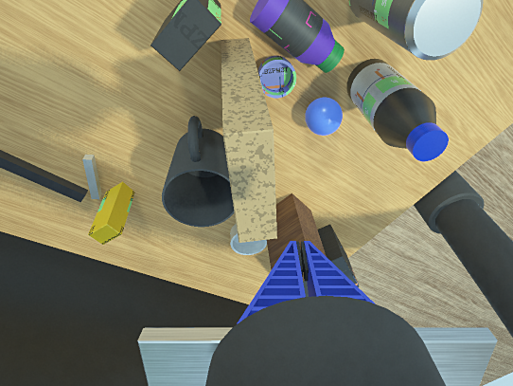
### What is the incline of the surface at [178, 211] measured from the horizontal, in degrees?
87 deg.

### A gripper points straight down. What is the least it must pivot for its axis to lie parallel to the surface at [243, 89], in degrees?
0 deg.

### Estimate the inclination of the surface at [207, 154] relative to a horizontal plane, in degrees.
87 deg.

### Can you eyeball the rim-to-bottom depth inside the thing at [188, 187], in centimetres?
8.4cm.

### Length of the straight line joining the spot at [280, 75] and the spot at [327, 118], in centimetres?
7.0cm.

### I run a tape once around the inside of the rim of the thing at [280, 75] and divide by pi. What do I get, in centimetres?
3.5cm.

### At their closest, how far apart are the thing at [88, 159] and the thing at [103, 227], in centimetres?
0.6cm.

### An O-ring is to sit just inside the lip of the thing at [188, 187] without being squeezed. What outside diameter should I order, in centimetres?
7.5cm.

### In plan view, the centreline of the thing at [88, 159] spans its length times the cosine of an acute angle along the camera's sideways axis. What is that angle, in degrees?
82 deg.

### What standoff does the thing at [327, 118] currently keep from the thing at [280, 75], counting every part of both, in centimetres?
2.8cm.

